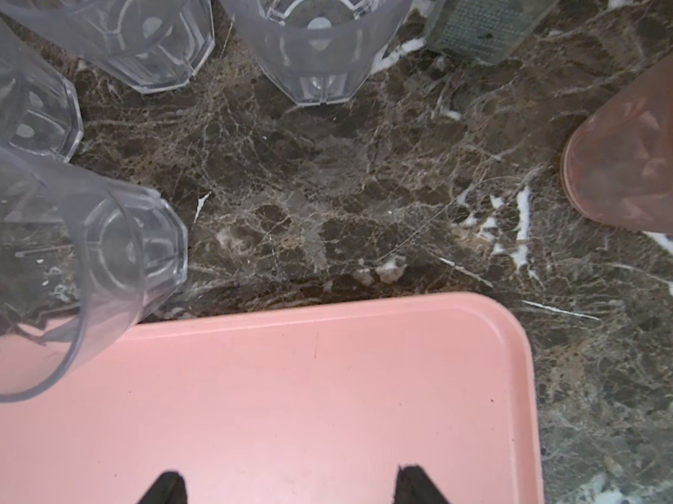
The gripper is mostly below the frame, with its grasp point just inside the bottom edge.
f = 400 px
end effector advance needed to reach the tray located at (278,404): 4.0 in
the tray located at (278,404) L-R distance from jaws: left 0.2 in
